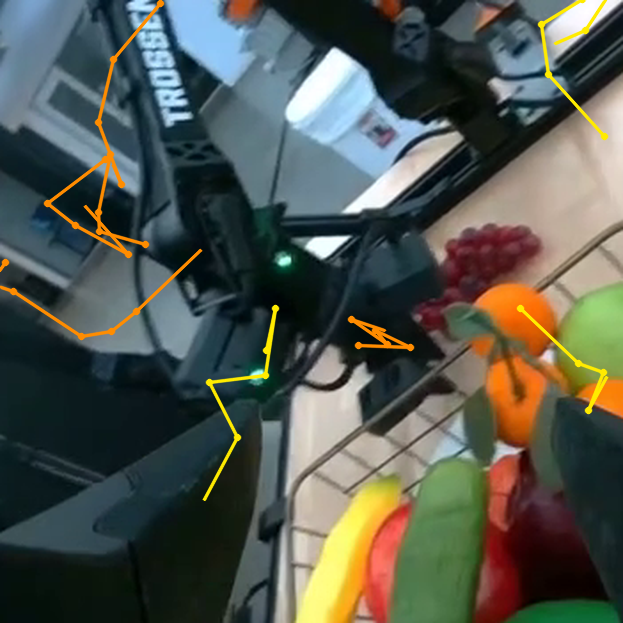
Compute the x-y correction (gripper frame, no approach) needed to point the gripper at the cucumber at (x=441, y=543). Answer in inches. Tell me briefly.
1.0 in right and 4.1 in down should do it.
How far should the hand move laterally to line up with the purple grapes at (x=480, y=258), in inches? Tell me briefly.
4.1 in right.
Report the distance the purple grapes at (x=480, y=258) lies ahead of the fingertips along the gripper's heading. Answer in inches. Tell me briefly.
That'd be 16.0 in.
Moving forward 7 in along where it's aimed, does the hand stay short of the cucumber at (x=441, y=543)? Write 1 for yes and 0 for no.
0
